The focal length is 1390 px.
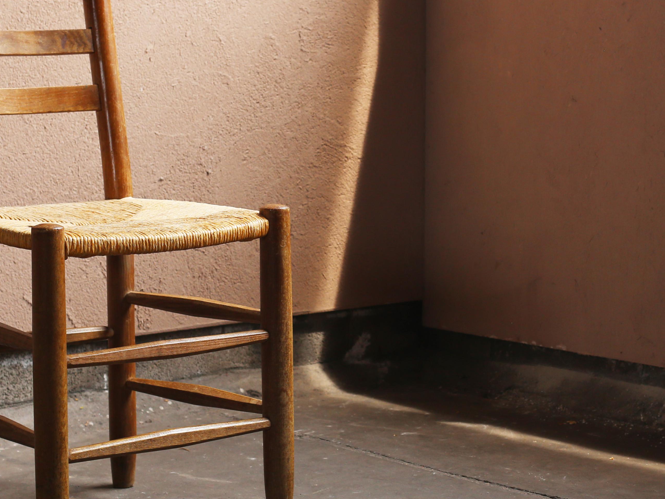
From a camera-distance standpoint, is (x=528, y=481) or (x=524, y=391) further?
(x=524, y=391)

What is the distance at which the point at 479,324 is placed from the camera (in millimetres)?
3433

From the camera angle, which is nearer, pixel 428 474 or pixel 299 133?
pixel 428 474

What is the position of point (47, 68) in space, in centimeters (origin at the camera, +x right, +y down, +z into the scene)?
(-59, -38, 292)

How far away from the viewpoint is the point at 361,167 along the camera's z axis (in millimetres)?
3429

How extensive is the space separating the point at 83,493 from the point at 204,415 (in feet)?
2.04

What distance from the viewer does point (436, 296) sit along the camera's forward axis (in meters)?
3.54

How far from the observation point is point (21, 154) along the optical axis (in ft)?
9.45

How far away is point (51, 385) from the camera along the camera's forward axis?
2.07m

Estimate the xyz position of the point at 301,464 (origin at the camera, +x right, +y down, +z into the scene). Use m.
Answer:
(-0.06, 0.41, 2.72)

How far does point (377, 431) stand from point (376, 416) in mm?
139

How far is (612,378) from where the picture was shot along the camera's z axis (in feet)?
10.3

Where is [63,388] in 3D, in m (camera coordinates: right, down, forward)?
(-0.39, 0.20, 2.11)

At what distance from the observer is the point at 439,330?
11.6ft

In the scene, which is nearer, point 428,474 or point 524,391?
point 428,474

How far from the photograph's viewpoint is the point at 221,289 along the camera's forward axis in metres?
3.23

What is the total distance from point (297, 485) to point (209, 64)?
3.37ft

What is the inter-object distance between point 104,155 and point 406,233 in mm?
1168

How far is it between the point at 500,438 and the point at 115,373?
86cm

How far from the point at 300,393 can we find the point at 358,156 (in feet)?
1.96

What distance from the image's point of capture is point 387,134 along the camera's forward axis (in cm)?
347
